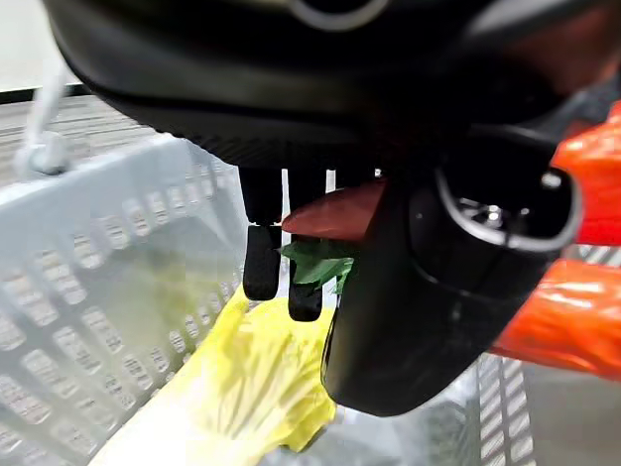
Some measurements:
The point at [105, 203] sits 17.9 centimeters from the camera.
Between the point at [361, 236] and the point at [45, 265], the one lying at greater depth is the point at [45, 265].
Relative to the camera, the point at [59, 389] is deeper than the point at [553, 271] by 8.8 centimeters.
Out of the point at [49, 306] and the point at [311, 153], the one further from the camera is the point at [49, 306].
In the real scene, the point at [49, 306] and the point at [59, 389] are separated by 4.9 centimeters, point to point.
